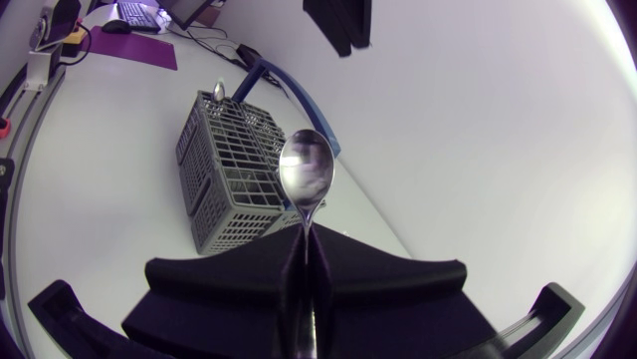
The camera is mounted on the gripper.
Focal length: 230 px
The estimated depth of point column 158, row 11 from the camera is 0.834 m.
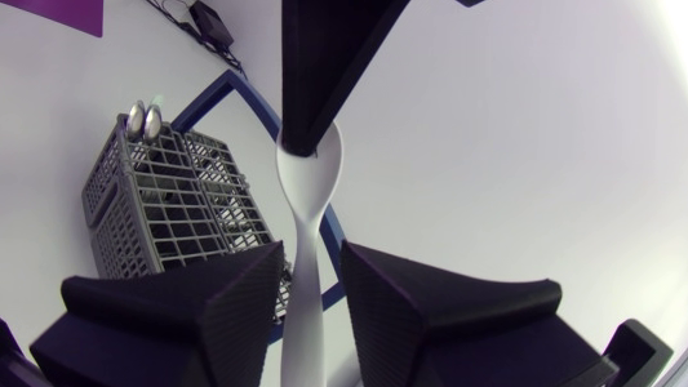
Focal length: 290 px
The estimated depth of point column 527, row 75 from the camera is 0.611 m.
